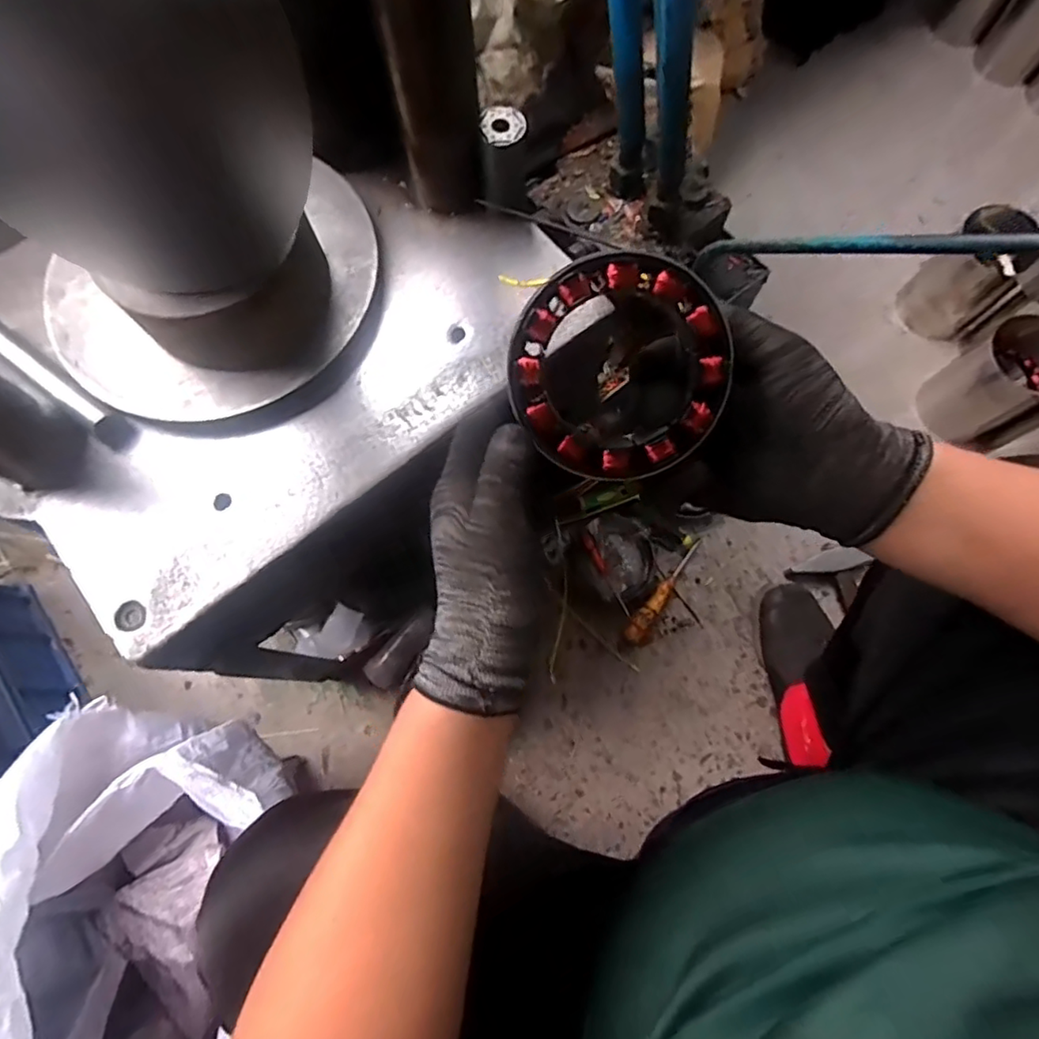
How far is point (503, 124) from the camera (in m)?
0.452
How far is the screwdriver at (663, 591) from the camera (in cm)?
86.0
